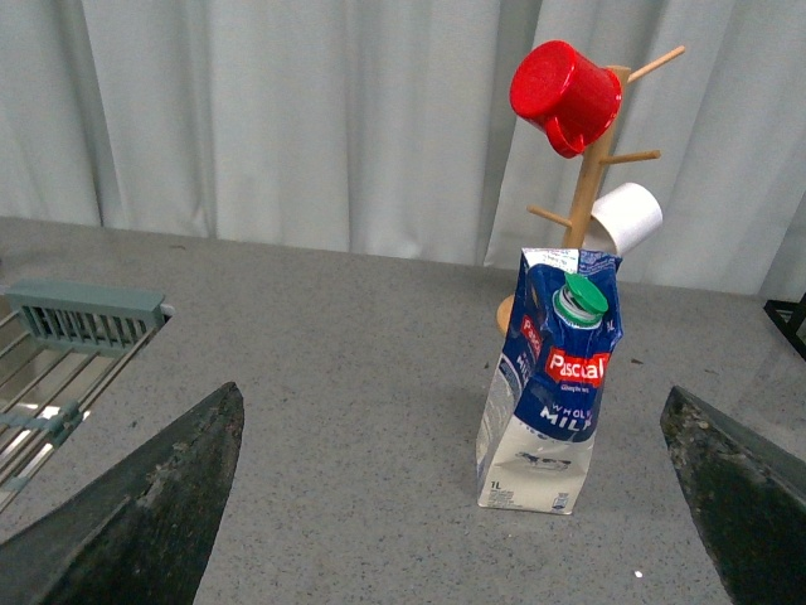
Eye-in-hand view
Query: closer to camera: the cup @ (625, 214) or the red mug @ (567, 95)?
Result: the red mug
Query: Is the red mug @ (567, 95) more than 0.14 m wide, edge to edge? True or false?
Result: false
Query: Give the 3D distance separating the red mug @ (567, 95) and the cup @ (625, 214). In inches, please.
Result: about 6.6 in
